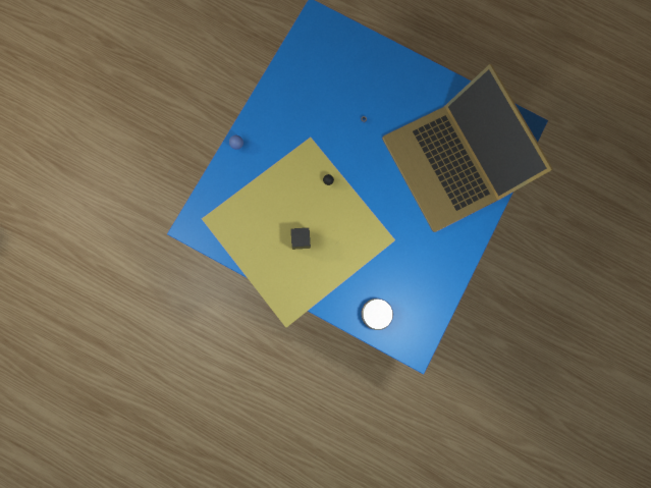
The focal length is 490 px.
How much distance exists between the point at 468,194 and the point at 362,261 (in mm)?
358

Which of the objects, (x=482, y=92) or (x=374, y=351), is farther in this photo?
(x=374, y=351)

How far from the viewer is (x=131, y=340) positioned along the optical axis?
6.456 feet

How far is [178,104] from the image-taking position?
2.12m

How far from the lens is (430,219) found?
1.37 m

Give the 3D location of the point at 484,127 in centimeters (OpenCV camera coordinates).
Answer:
(43.6, -31.8, 133.5)

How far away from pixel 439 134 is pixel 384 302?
51.0 cm

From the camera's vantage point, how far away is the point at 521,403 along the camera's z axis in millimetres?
1978

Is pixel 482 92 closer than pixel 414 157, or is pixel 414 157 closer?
pixel 482 92

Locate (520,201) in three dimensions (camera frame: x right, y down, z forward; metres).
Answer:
(0.840, -0.185, 2.103)

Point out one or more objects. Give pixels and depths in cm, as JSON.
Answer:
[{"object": "can", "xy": [377, 314], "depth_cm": 130.4}, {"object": "block", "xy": [301, 238], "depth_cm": 131.0}, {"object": "laptop", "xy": [467, 152], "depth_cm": 140.3}]

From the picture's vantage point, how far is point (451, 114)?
4.628 ft

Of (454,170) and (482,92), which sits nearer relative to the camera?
(482,92)

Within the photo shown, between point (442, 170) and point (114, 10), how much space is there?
171.3 centimetres

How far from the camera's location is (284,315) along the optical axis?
132.9 cm

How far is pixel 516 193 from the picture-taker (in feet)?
6.92

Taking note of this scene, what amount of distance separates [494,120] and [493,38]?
1.14 m

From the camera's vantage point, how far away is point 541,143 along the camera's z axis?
2145 millimetres
